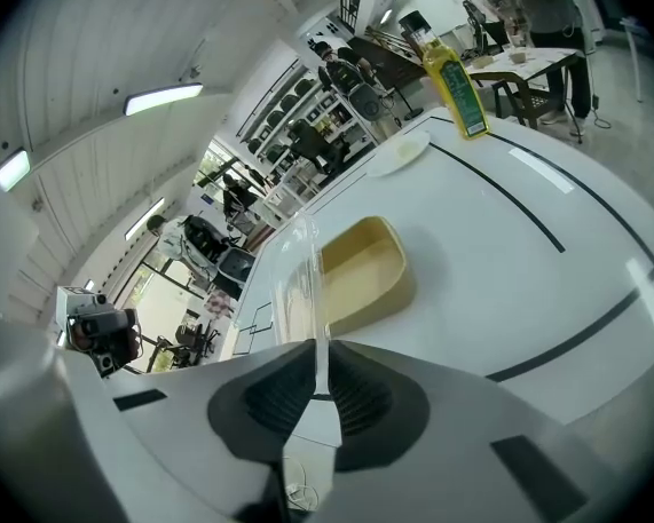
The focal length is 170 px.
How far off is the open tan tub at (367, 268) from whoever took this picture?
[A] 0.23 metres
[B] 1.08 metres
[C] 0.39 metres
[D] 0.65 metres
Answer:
[A]
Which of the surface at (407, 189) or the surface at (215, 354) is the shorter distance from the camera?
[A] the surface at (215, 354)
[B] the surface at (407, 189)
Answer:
[B]
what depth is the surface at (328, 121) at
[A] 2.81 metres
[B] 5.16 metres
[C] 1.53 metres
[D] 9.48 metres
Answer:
[A]
